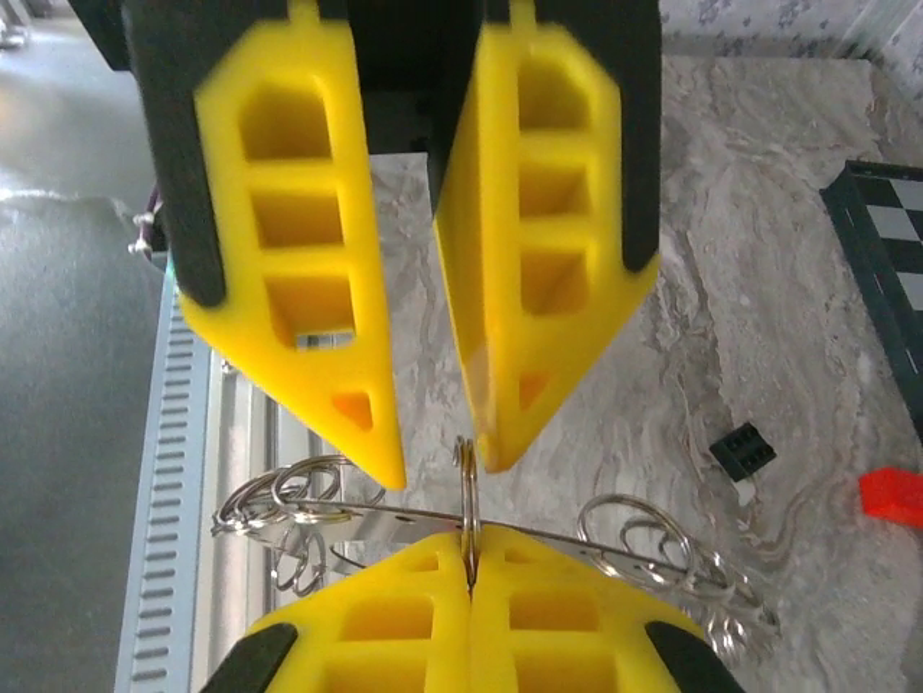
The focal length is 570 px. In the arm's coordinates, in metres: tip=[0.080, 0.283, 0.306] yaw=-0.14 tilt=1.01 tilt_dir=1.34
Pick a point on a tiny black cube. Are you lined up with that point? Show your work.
Tiny black cube: at (742, 451)
Where the gripper would land if it went straight down: (404, 660)
Gap right in the image ≈ 0.241 m
Gap up in the image ≈ 0.131 m
Image right, in the arm's axes = (cos(yaw), sin(yaw)) = (cos(-0.14), sin(-0.14)) = (0.990, -0.140)
Image up, in the arm's axes = (-sin(yaw), cos(yaw)) = (0.140, 0.990)
Move = gap right × image right + gap up × image up = 0.241 × (0.990, -0.140) + 0.131 × (0.140, 0.990) = (0.257, 0.096) m
Target = tip + move = (0.080, 0.283) + (0.257, 0.096) = (0.337, 0.379) m
Distance to move = √(0.257² + 0.096²) = 0.274 m
Lined up (within 0.02 m)? 0.274 ≥ 0.02, so no
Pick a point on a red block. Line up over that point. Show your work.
Red block: at (891, 491)
Where the gripper would land if it went straight down: (404, 660)
Gap right in the image ≈ 0.343 m
Gap up in the image ≈ 0.100 m
Image right, in the arm's axes = (cos(yaw), sin(yaw)) = (cos(-0.14), sin(-0.14)) = (0.990, -0.140)
Image up, in the arm's axes = (-sin(yaw), cos(yaw)) = (0.140, 0.990)
Move = gap right × image right + gap up × image up = 0.343 × (0.990, -0.140) + 0.100 × (0.140, 0.990) = (0.354, 0.051) m
Target = tip + move = (0.080, 0.283) + (0.354, 0.051) = (0.434, 0.334) m
Distance to move = √(0.354² + 0.051²) = 0.358 m
Lined up before moving (within 0.02 m)? 0.358 ≥ 0.02, so no
